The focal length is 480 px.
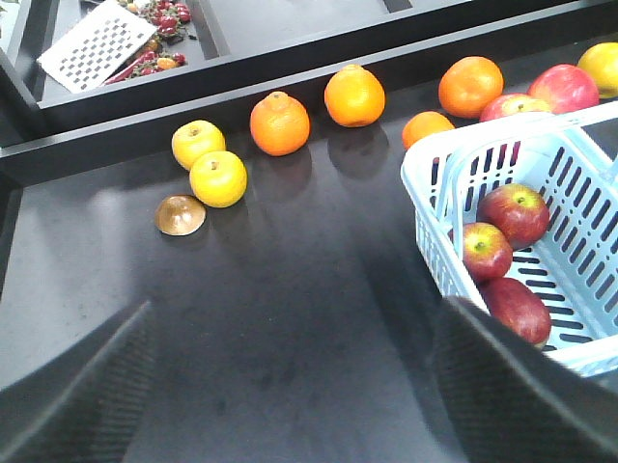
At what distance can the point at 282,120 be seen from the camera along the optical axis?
0.708 meters

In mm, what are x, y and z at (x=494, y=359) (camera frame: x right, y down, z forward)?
(37, 28, 91)

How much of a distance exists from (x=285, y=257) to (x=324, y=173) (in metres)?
0.160

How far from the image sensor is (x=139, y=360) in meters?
0.111

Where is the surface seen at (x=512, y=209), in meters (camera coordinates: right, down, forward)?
(0.243, -0.001, 0.543)

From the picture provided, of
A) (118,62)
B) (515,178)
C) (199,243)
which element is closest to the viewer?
(515,178)

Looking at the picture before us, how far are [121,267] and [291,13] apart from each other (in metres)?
0.667

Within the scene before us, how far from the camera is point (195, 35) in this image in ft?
3.403

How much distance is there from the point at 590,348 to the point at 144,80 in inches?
29.31

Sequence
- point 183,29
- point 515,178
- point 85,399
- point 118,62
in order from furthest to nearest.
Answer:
point 183,29
point 118,62
point 515,178
point 85,399

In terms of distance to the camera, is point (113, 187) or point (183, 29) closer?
point (113, 187)

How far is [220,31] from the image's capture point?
102.8 centimetres

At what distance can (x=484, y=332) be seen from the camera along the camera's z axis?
100 mm

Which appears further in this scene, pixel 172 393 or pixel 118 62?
pixel 118 62

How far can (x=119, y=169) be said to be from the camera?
0.789m

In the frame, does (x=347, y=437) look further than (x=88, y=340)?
Yes

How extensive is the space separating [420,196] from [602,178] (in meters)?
0.181

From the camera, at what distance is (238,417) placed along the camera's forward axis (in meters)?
0.509

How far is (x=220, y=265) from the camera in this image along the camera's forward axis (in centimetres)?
63.7

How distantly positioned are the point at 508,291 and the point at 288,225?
0.296 metres

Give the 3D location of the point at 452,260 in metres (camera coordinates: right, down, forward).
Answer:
(0.140, 0.045, 0.434)

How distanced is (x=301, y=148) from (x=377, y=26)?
0.896ft

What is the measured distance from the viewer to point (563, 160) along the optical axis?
52.8 centimetres
